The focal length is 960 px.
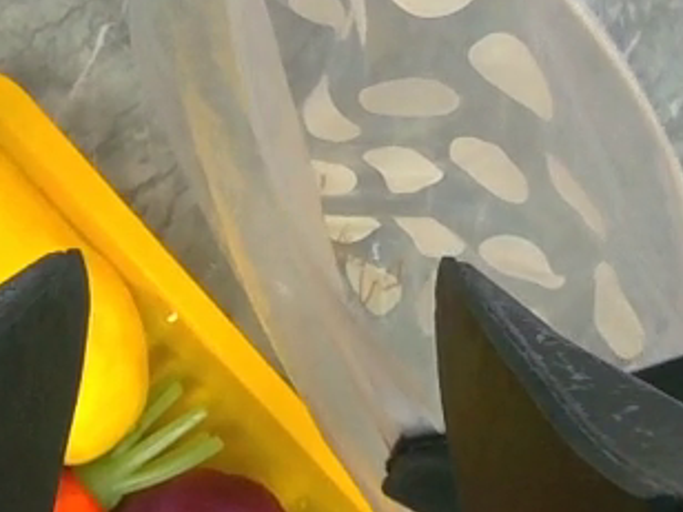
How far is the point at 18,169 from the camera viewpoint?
1.012 ft

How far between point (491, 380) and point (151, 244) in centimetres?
22.5

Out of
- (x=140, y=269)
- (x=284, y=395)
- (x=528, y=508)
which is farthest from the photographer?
(x=284, y=395)

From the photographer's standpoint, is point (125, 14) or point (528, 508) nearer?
point (528, 508)

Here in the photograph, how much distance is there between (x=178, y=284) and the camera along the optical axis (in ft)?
1.054

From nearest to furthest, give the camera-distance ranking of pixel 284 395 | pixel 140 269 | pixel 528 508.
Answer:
pixel 528 508, pixel 140 269, pixel 284 395

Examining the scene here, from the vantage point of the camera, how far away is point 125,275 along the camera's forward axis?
0.325 meters

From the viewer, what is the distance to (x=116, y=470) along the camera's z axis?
347mm

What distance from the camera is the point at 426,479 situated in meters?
0.173

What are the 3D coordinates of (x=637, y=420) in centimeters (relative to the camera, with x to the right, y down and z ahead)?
(2.6, 1.4, 8.7)

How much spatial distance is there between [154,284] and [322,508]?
127 millimetres

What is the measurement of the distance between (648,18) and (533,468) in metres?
0.466

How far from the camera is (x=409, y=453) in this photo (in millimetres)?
176

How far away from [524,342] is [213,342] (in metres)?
0.231

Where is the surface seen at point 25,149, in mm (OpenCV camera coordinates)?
(-99, -33, 295)

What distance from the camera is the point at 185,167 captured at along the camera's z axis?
1.255ft

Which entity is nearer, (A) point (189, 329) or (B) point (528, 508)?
(B) point (528, 508)

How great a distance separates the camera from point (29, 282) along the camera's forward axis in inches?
4.94

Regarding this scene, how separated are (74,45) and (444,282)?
0.263 m

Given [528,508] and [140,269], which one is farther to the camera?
[140,269]

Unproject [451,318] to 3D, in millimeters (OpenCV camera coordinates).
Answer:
(15, 8, 132)

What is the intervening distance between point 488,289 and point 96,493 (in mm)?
255

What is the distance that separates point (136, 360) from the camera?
331mm
